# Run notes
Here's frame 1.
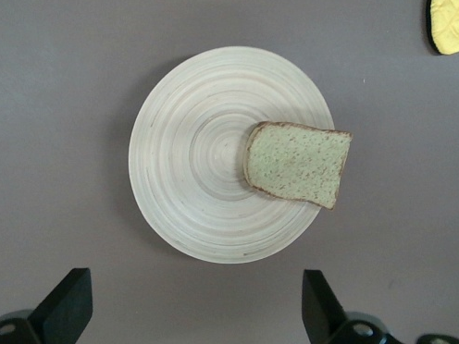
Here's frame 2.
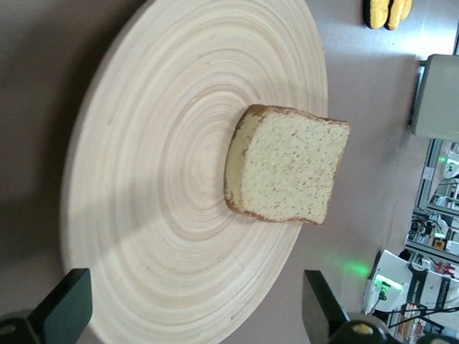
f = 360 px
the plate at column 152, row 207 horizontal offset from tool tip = 0.036 m left
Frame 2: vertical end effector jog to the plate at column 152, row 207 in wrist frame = 0.020 m up
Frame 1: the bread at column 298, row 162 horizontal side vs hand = right
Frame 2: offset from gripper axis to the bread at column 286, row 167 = 0.073 m right; 0.037 m up
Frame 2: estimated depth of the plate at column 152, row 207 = 0.244 m
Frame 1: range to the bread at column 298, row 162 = 0.511 m
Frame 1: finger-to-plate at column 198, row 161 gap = 0.345 m
